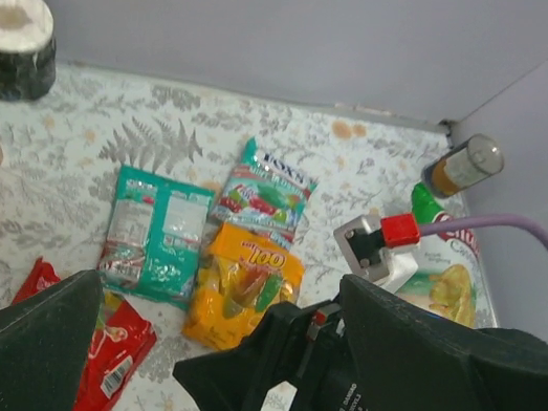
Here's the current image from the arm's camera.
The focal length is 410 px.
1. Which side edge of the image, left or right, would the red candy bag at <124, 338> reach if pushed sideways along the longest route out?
right
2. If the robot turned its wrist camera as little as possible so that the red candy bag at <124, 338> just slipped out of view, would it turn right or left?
right
